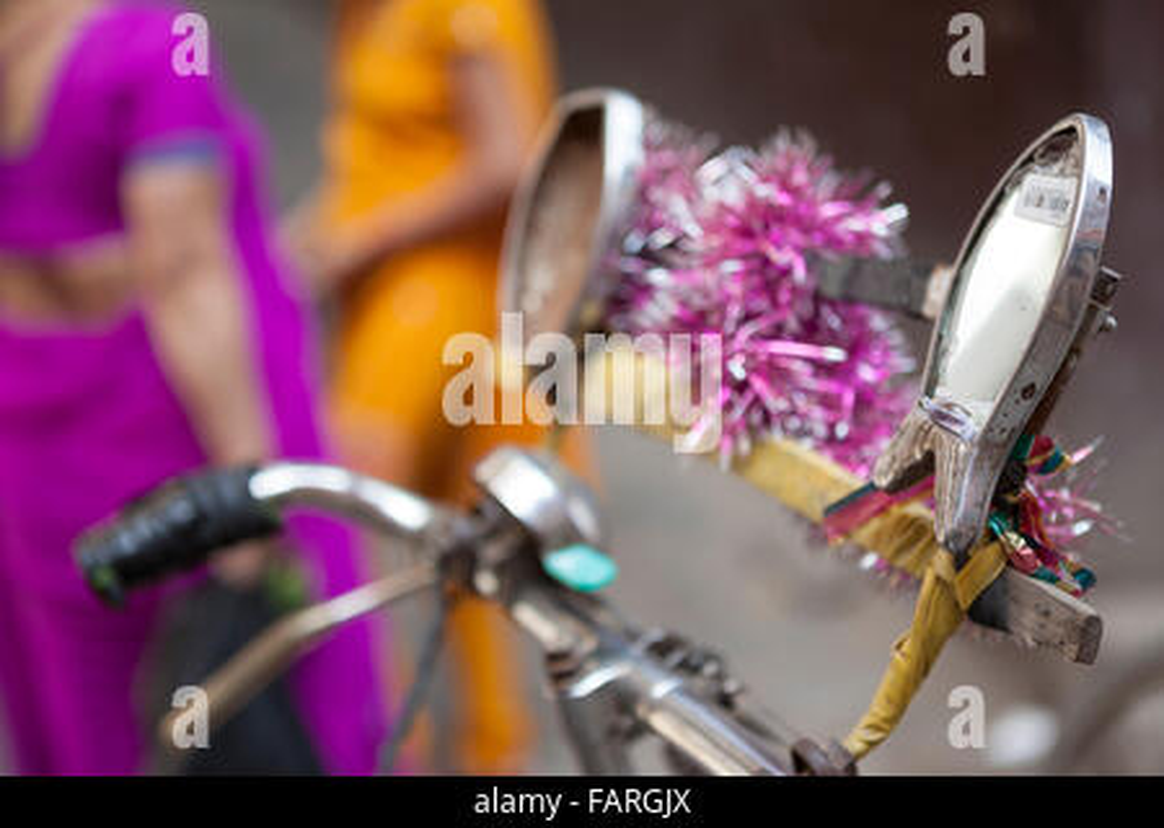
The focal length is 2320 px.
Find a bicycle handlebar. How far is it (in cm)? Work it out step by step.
Position in the image: (420, 521)
Endpoints: (146, 495), (787, 769)
Size in the image = √((787 − 146)² + (769 − 495)²) = 697 px
Real size ≈ 34.5 cm
Depth = focal length × real size / size in the image = 2320 × 34.5 / 697 = 114.8 cm
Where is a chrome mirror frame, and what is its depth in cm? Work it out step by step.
Position in the image: (1033, 373)
Endpoints: (935, 529), (1105, 125)
Size in the image = √((1105 − 935)² + (529 − 125)²) = 438 px
Real size ≈ 15.6 cm
Depth = focal length × real size / size in the image = 2320 × 15.6 / 438 = 82.6 cm
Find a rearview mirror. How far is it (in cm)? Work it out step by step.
Position in the image: (1004, 327)
Endpoints: (937, 534), (1087, 120)
Size in the image = √((1087 − 937)² + (534 − 120)²) = 440 px
Real size ≈ 15.9 cm
Depth = focal length × real size / size in the image = 2320 × 15.9 / 440 = 83.8 cm
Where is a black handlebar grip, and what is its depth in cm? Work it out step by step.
Position in the image: (174, 531)
Endpoints: (81, 567), (265, 503)
Size in the image = √((265 − 81)² + (567 − 503)²) = 195 px
Real size ≈ 9.7 cm
Depth = focal length × real size / size in the image = 2320 × 9.7 / 195 = 115.4 cm
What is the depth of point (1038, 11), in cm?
114.0
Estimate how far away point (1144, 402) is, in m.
1.099
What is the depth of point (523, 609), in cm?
107.7
